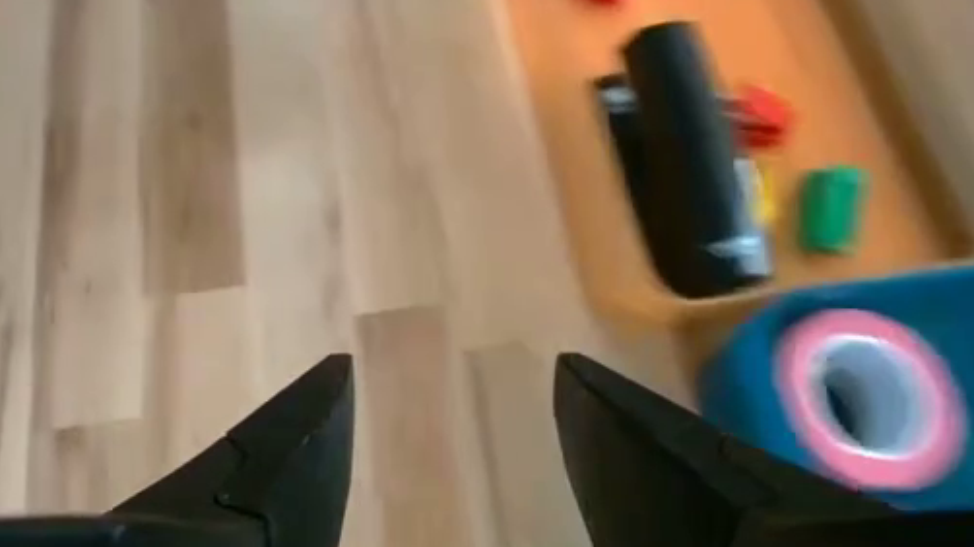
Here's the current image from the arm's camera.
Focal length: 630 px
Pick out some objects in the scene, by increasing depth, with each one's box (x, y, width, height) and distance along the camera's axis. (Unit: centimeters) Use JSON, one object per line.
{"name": "pink tape roll", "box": [776, 310, 192, 181], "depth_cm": 23.1}
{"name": "black cylindrical object", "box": [623, 23, 149, 276], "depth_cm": 24.6}
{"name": "green block", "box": [799, 167, 70, 87], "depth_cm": 27.5}
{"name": "yellow block", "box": [737, 157, 43, 70], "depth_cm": 30.1}
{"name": "red block", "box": [733, 85, 62, 62], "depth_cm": 30.5}

